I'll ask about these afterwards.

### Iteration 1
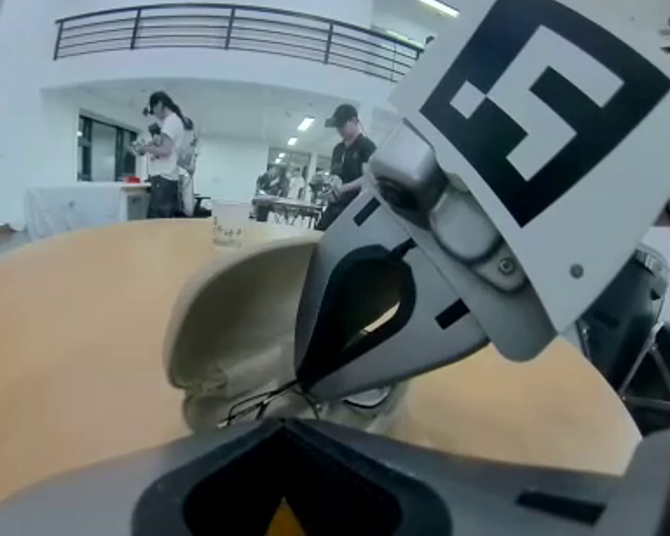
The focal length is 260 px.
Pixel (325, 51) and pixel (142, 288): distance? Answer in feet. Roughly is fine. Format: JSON {"estimate_ft": 14}
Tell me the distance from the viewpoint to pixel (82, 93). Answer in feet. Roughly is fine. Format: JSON {"estimate_ft": 8}
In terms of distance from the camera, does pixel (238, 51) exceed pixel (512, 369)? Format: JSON {"estimate": true}

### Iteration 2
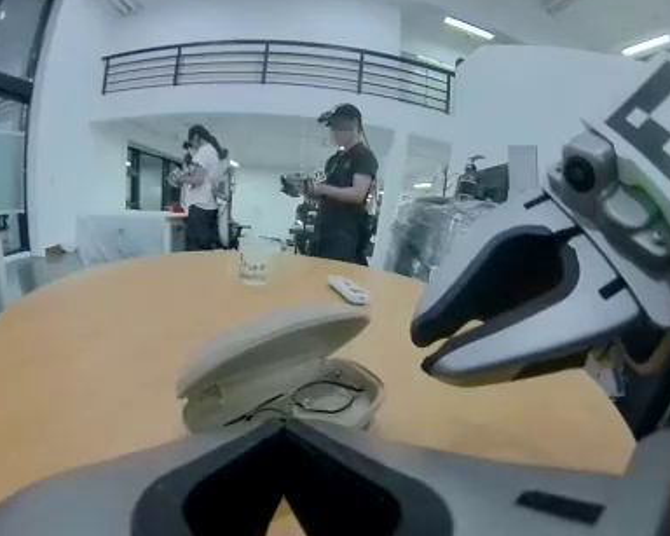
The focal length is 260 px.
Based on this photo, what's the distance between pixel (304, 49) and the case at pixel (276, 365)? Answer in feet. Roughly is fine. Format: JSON {"estimate_ft": 15}
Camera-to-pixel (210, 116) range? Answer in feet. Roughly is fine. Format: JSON {"estimate_ft": 11}
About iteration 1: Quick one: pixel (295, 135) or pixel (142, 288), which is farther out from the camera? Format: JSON {"estimate": "pixel (295, 135)"}
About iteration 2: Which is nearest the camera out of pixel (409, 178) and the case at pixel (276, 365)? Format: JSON {"estimate": "case at pixel (276, 365)"}
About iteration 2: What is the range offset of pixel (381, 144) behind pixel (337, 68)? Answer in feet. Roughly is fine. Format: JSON {"estimate_ft": 2}
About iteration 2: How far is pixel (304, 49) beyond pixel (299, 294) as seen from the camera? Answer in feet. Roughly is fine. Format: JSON {"estimate_ft": 9}
